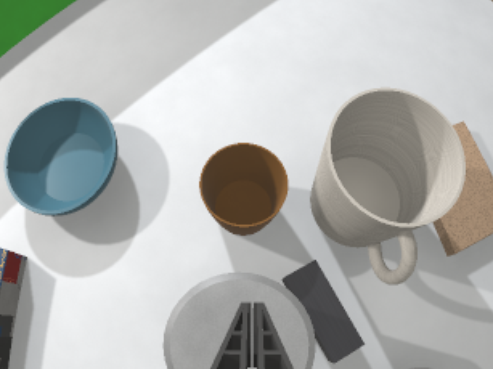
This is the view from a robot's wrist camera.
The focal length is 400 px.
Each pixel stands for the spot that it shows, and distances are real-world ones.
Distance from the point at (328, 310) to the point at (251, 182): 12 centimeters
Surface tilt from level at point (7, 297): 89 degrees
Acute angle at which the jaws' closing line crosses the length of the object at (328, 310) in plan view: 61 degrees
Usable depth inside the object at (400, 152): 9 centimeters
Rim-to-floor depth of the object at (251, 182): 6 centimeters
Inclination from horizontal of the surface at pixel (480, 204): 0 degrees
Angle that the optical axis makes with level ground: 71 degrees
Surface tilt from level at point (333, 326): 0 degrees
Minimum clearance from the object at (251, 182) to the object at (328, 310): 4 centimeters
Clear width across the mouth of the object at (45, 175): 10 centimeters
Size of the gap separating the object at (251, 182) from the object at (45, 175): 7 centimeters
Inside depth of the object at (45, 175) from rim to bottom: 3 centimeters
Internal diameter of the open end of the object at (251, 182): 6 centimeters
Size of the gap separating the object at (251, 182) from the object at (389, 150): 2 centimeters
